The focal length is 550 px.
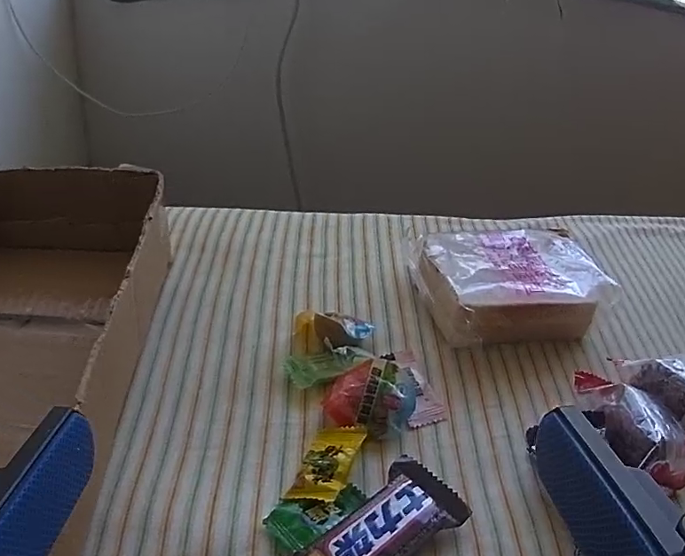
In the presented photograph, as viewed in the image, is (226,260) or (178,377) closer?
(178,377)

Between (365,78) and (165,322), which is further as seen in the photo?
(365,78)

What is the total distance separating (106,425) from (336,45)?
0.574 meters

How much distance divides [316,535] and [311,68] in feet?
1.963

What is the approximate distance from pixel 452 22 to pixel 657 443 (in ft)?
1.927

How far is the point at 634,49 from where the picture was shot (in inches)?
26.20

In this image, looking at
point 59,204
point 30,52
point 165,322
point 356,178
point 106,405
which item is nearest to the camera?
point 106,405

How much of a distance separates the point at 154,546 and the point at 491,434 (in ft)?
0.551

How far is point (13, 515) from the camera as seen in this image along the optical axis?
70mm

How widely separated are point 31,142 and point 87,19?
0.197m

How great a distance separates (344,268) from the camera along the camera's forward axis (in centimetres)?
36.3

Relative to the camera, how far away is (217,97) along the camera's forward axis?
687 millimetres

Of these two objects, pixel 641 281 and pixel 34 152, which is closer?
pixel 641 281

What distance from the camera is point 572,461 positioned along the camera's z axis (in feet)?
0.297

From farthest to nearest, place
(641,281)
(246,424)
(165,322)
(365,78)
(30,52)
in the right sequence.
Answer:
(365,78) > (30,52) > (641,281) > (165,322) > (246,424)

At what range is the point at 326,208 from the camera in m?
0.790

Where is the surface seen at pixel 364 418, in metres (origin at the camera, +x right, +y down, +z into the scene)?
(0.011, 0.066, 0.253)

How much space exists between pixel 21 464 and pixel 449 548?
0.184 m

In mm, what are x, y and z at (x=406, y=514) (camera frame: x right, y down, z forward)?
(26, 94, 202)

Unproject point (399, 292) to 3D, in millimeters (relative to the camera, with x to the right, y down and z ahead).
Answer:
(36, 9, 347)

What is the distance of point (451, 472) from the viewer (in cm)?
24.4

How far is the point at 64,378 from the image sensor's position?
0.261 m

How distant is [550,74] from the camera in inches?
27.04
